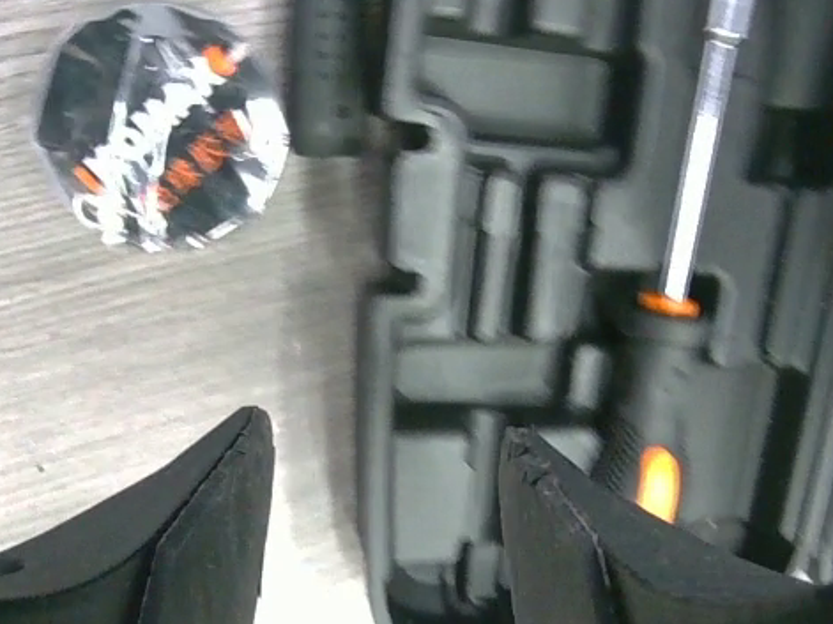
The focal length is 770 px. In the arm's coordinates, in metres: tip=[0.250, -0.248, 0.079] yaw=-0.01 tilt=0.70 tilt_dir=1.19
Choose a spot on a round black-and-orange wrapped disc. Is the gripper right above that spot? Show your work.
Round black-and-orange wrapped disc: pixel (165, 131)
Going straight down, the gripper lands at: (317, 362)
Gap right in the picture ≈ -0.037 m
Gap up in the picture ≈ 0.060 m
Picture right, in the arm's axes = (cos(yaw), sin(yaw)) = (cos(-0.01), sin(-0.01)) = (1.000, -0.010)
Picture up, in the arm's axes = (-sin(yaw), cos(yaw)) = (0.010, 1.000)
Move = gap right × picture right + gap up × picture up = -0.037 × (1.000, -0.010) + 0.060 × (0.010, 1.000) = (-0.036, 0.060) m
New position = tip + move = (0.250, -0.248) + (-0.036, 0.060) = (0.214, -0.188) m
Distance to move = √((-0.036)² + 0.060²) = 0.070 m
Lined up (within 0.02 m)? 0.070 ≥ 0.02, so no
